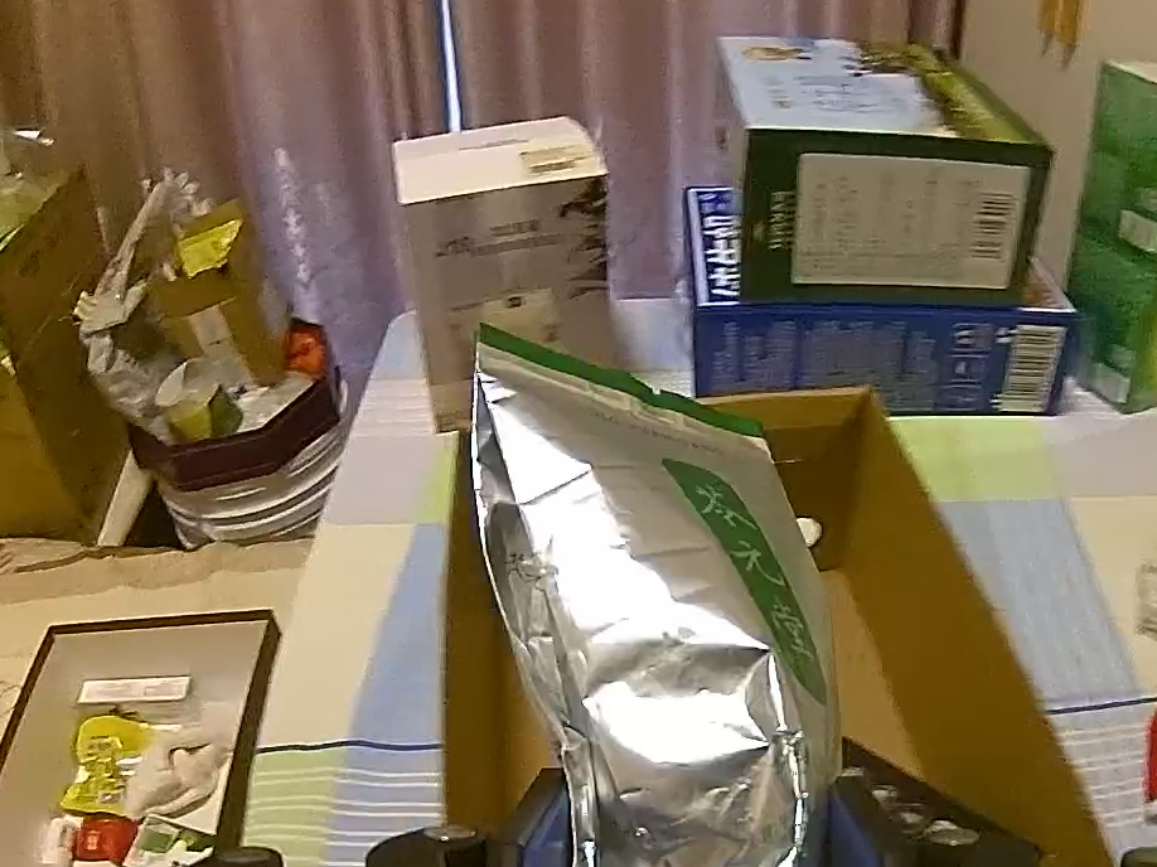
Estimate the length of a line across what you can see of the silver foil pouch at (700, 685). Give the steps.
Physical size ≈ 5.0 cm
Opposite edges: (531, 697), (832, 676)
Size in the image = √((832 − 531)² + (697 − 676)²) = 302 px
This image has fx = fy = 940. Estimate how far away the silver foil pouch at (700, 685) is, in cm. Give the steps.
Depth = focal length × physical size / size in the image = 940 × 5.0 / 302 = 15.6 cm
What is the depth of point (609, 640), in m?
0.15
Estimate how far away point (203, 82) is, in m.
1.31
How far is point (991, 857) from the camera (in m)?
0.10
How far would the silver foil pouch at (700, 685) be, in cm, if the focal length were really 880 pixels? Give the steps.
Depth = focal length × physical size / size in the image = 880 × 5.0 / 302 = 14.6 cm
